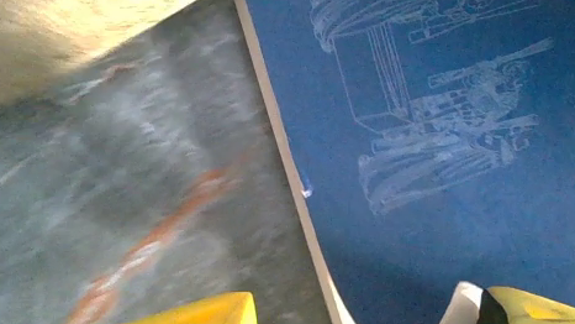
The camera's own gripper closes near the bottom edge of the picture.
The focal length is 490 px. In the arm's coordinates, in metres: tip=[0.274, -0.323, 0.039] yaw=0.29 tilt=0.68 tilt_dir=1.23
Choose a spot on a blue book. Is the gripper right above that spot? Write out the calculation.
Blue book: pixel (465, 146)
Spot straight below the gripper: (327, 289)
Offset right in the picture ≈ 0.036 m
Offset up in the picture ≈ 0.033 m
Picture right, in the arm's axes = (cos(yaw), sin(yaw)) = (cos(0.29), sin(0.29)) = (0.958, 0.286)
Picture up, in the arm's axes = (-sin(yaw), cos(yaw)) = (-0.286, 0.958)
Move = offset right · picture right + offset up · picture up = 0.036 · (0.958, 0.286) + 0.033 · (-0.286, 0.958) = (0.025, 0.042) m
Target = tip + move = (0.274, -0.323) + (0.025, 0.042) = (0.299, -0.281) m
Distance to move = √(0.025² + 0.042²) = 0.049 m
Lined up (within 0.02 m)? 0.049 ≥ 0.02, so no
